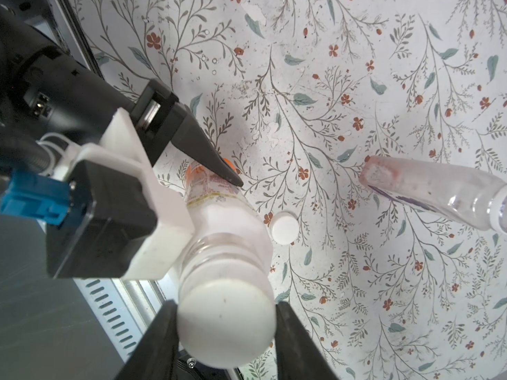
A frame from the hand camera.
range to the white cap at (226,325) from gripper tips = 0.010 m
